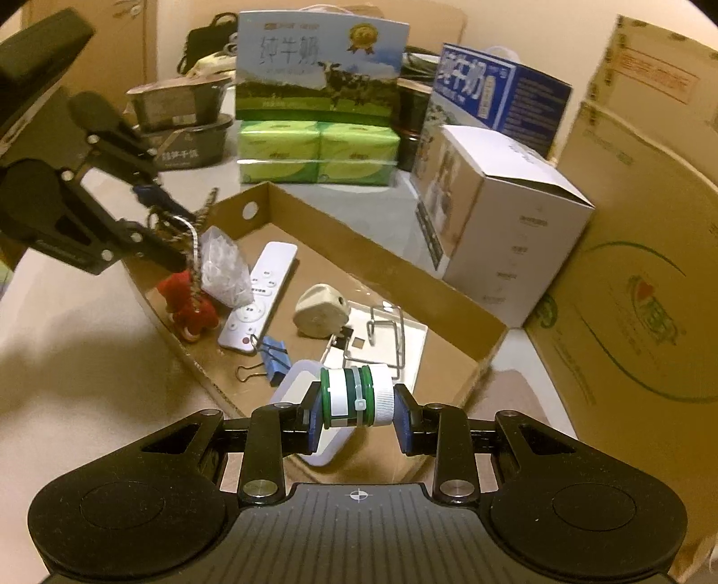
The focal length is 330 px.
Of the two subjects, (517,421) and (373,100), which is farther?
(373,100)

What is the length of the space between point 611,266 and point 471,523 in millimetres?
298

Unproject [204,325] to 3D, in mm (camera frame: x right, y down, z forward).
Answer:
(-145, 13, 295)

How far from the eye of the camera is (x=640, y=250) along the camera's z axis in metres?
0.21

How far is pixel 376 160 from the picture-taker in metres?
0.52

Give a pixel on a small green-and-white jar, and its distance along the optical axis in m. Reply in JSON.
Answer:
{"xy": [357, 395], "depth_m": 0.129}

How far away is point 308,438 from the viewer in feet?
0.30

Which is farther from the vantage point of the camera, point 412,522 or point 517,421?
point 517,421

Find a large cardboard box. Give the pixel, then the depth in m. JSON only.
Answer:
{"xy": [637, 252], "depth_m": 0.209}

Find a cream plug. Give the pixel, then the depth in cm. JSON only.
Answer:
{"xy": [321, 310], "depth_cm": 29.5}

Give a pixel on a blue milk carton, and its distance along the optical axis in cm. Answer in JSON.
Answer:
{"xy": [494, 95], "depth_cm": 30.9}

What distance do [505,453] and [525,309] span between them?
0.32 meters

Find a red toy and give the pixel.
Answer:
(189, 303)

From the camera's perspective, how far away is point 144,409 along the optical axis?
0.24 meters

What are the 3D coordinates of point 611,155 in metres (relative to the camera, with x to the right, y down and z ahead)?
(0.235, -0.145, 0.220)

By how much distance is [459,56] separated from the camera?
360 millimetres

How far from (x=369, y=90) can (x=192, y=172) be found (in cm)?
34.3

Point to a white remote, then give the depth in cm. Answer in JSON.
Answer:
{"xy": [263, 297], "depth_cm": 32.8}

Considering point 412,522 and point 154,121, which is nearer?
point 412,522

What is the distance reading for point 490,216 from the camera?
0.26 m

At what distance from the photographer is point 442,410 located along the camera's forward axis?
94 millimetres

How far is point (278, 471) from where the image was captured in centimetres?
6.4

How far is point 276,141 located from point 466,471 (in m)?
0.51
